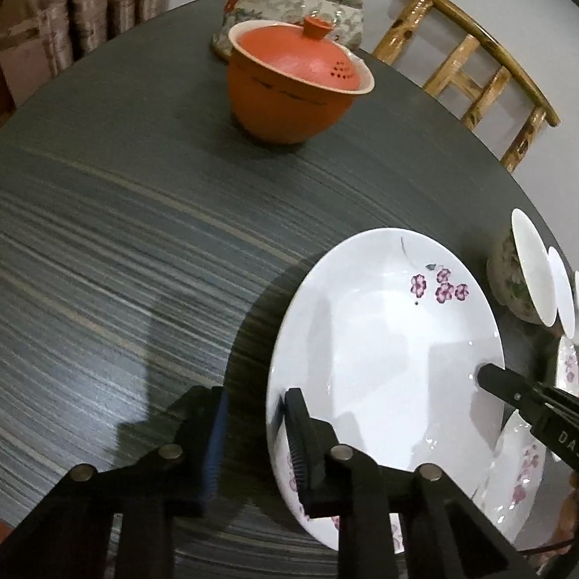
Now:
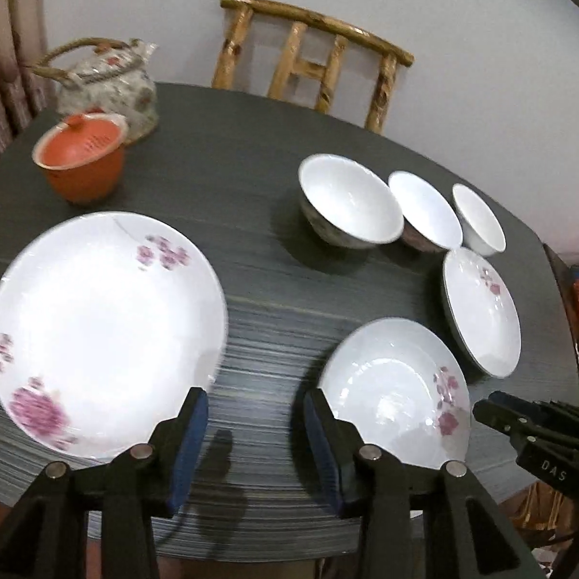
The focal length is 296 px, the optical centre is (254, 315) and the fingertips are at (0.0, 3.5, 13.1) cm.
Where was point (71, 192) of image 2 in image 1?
[272, 118]
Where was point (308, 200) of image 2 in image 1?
[519, 264]
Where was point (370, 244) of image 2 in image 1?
[540, 324]
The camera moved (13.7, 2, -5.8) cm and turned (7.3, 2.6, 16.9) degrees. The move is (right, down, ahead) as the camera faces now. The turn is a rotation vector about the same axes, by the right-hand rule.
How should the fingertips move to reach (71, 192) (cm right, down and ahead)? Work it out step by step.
In image 1: (272, 118)
Lens distortion: too large to triangulate
Depth ≈ 21.1 cm
Right of the camera ≈ -16.4 cm
Down from the camera ≈ -11.0 cm
Offset = (right, down, depth) - fingertips = (-16.4, -11.0, 21.1) - (0.0, 3.5, 13.1) = (-16.4, -14.5, 8.0) cm
Between the fingers? no
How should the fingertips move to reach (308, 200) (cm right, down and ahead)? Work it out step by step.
In image 1: (519, 264)
Lens distortion: too large to triangulate
Depth ≈ 23.4 cm
Right of the camera ≈ 4.5 cm
Down from the camera ≈ -9.6 cm
Offset = (right, down, depth) - fingertips = (4.5, -9.6, 23.4) - (0.0, 3.5, 13.1) = (4.5, -13.1, 10.3) cm
Between the fingers? no
